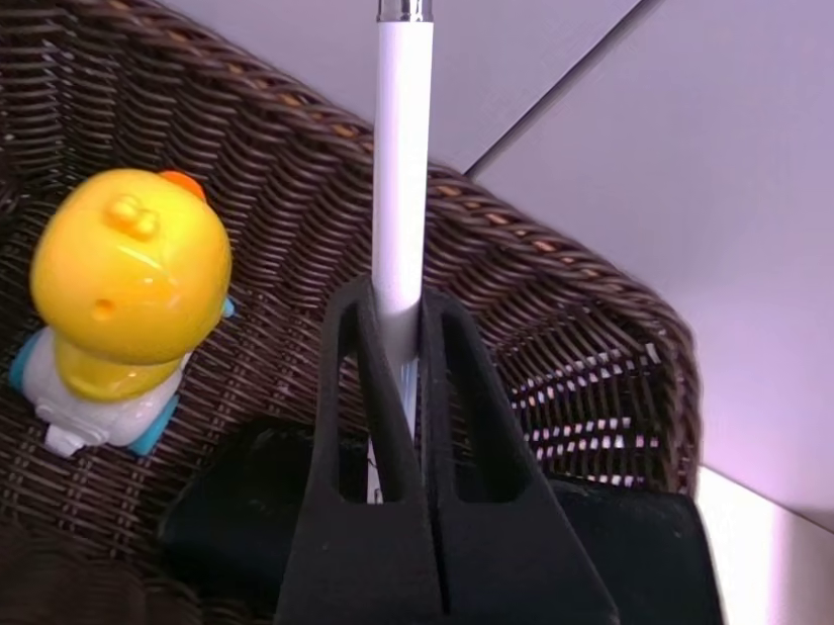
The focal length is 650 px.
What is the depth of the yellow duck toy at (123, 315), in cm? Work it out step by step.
True size ≈ 4.4 cm
Endpoints: (33, 296), (209, 333)
Size in pixels = √((209 - 33)² + (333 - 296)²) = 180 px
Depth = focal length × true size / size in pixels = 650 × 4.4 / 180 = 15.9 cm
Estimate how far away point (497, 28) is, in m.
0.179
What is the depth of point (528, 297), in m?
0.251
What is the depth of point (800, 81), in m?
0.164
